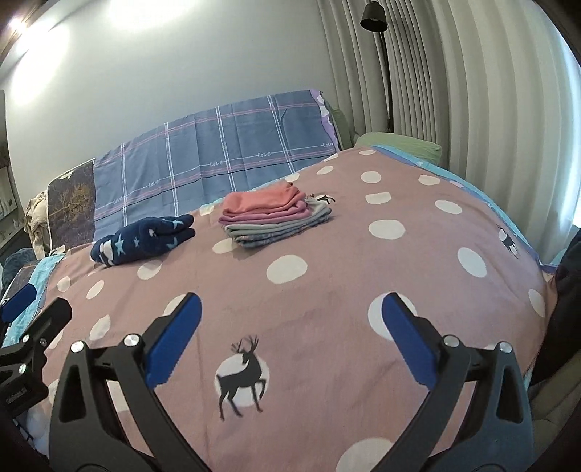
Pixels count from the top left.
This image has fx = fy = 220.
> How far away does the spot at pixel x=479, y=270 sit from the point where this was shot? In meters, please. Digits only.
0.269
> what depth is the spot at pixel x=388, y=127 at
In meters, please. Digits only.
1.094
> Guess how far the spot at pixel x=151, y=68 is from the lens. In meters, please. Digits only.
0.905
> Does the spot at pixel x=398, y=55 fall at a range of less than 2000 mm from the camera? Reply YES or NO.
YES
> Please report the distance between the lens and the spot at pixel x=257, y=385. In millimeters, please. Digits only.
208
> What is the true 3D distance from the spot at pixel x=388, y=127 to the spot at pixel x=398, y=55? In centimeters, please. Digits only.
44.4
